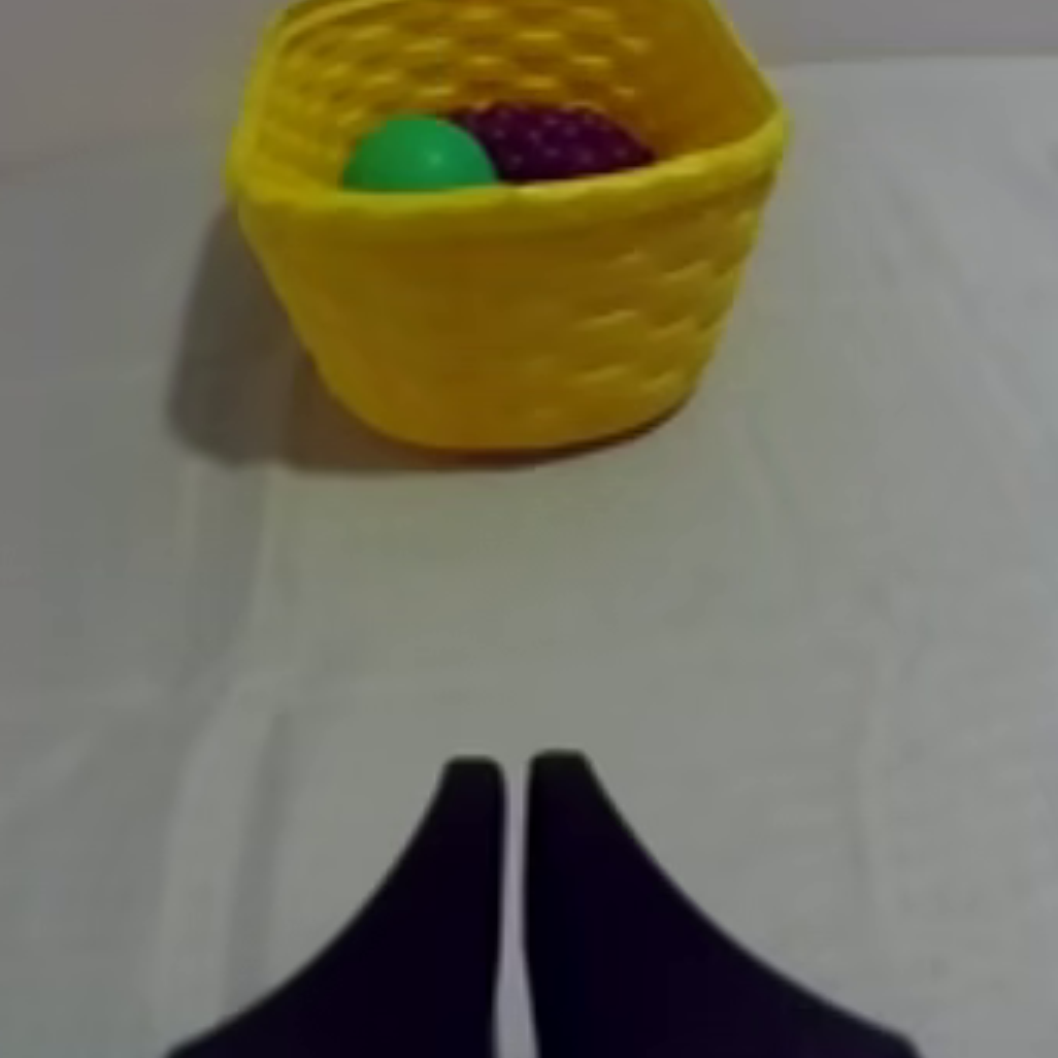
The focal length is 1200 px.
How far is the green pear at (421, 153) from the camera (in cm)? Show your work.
True span: about 5.4 cm
Edges: (351, 153), (484, 153)
Span in the image = 484 - 351 = 133 px
Distance from the camera = focal length * true span / span in the image = 1200 * 5.4 / 133 = 48.7 cm
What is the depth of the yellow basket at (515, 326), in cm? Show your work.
True span: about 17.3 cm
Edges: (233, 205), (765, 205)
Span in the image = 765 - 233 = 532 px
Distance from the camera = focal length * true span / span in the image = 1200 * 17.3 / 532 = 39.0 cm
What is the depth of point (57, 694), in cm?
37.5
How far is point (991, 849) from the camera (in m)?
0.291
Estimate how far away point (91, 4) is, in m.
0.627
